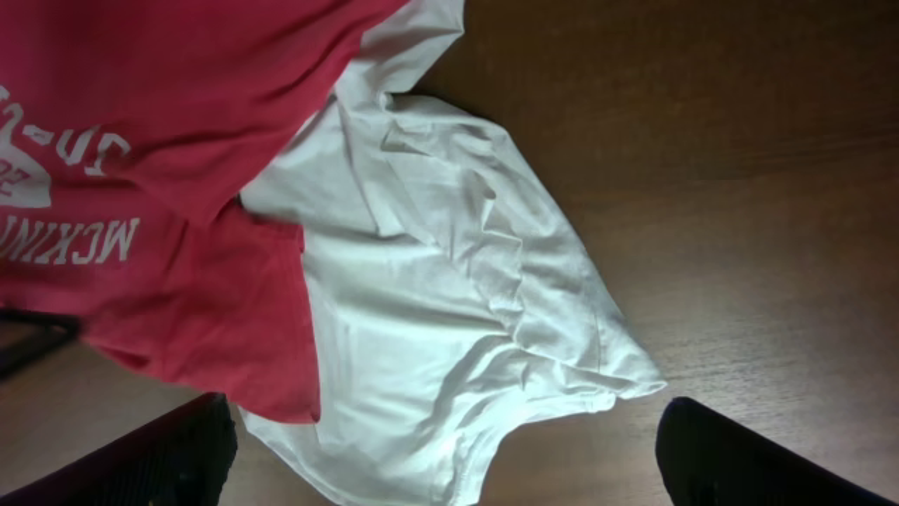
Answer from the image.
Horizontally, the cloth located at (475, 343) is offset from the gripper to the right.
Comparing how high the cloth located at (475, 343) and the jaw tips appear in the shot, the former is higher.
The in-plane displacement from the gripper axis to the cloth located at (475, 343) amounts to 2.3 cm right and 15.8 cm down.
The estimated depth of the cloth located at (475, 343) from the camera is 38.3 cm.
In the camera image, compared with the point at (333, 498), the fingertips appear higher.
